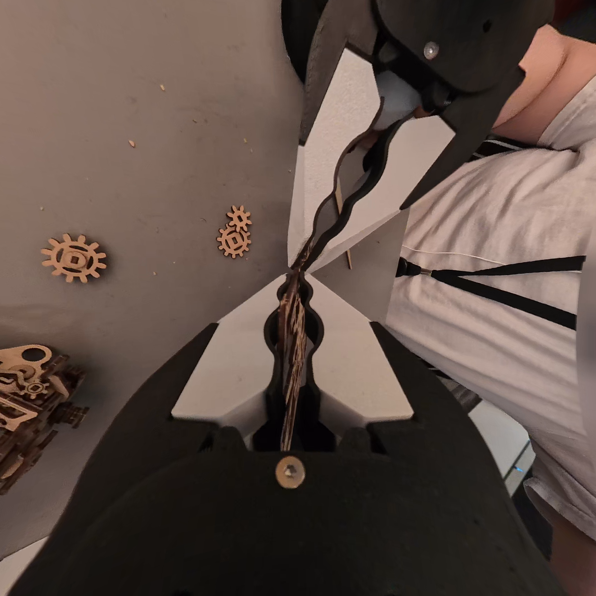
Prompt: Point (460, 341) is less than 17 centimetres from camera, true? (Y/N)
Response: N

Prompt: Is the camera closer to point (362, 132) than to point (479, 150)? (Y/N)
Response: Y

Prompt: Distance between point (362, 132) and point (460, 341) please
Response: around 31.7 centimetres

Prompt: Along the viewing direction, how far away is point (212, 133)?
Response: around 17.7 centimetres

